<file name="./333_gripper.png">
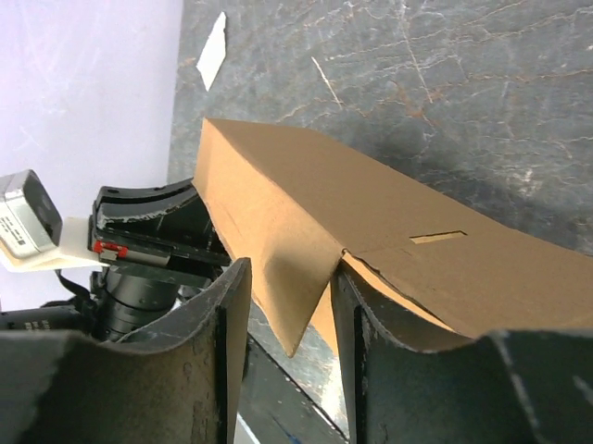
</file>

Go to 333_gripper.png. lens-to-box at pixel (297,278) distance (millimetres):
144
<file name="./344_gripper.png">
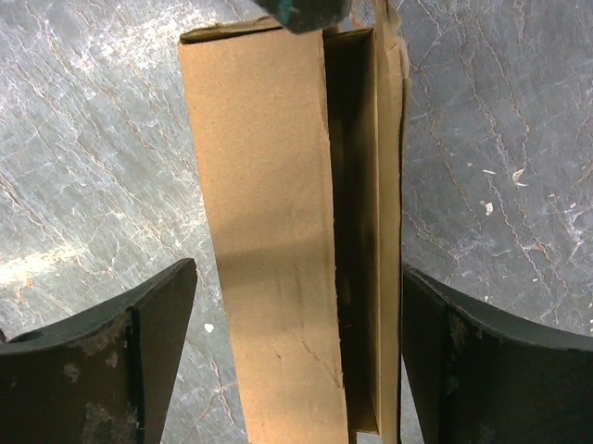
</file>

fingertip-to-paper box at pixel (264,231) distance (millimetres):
25
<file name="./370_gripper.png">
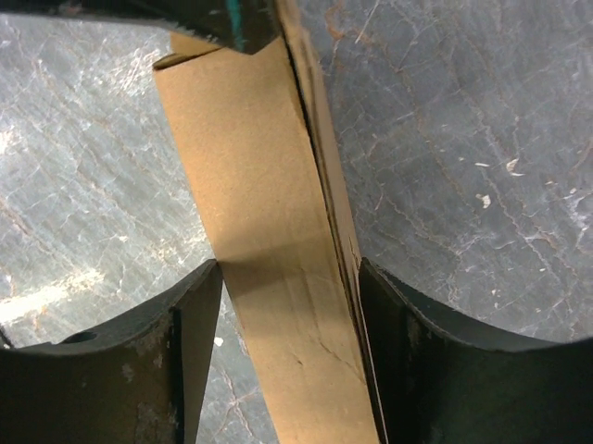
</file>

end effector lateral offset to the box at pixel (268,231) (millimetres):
left: 7
